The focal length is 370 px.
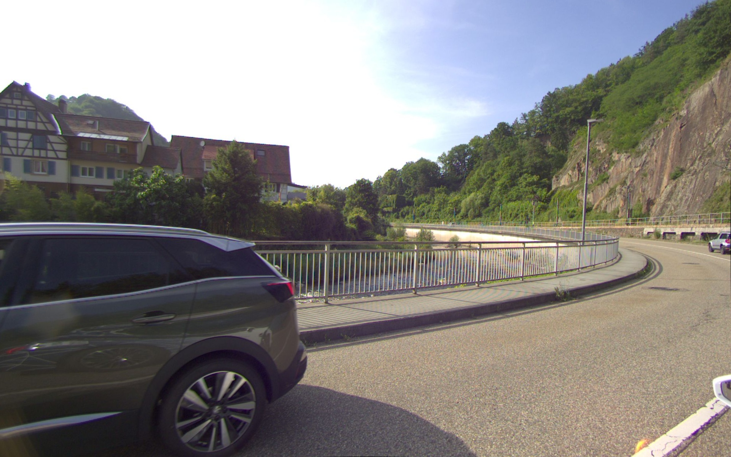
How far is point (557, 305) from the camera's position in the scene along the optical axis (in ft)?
29.0

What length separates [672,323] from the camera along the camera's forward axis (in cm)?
686

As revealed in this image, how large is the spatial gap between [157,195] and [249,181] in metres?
9.65

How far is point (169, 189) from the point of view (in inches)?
1482

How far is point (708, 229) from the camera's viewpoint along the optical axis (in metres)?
40.1

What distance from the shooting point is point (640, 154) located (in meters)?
75.1

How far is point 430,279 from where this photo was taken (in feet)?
30.3

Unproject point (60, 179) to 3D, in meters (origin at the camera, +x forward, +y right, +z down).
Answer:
(40.68, -33.44, -5.35)

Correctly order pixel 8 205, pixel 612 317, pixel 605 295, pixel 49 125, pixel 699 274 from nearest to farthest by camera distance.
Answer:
1. pixel 612 317
2. pixel 605 295
3. pixel 699 274
4. pixel 8 205
5. pixel 49 125

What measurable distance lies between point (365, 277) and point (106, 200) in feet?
143

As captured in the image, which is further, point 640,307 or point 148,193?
point 148,193

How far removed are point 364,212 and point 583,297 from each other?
58425 mm

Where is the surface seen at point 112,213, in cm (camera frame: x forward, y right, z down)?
(3687, -2518, -173)

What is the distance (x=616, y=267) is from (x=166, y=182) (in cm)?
3864

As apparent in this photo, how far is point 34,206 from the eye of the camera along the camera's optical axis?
3454 cm

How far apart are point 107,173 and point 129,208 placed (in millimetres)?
8012

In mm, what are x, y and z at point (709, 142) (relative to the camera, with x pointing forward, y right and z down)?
(56945, 51901, -12985)

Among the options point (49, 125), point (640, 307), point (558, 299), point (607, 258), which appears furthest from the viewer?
point (49, 125)

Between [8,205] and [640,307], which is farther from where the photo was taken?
[8,205]

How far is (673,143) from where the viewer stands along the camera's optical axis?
64.8 m

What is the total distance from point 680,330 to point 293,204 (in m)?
44.3

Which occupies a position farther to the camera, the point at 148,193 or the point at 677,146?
the point at 677,146

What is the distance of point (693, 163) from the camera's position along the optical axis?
58.6 meters
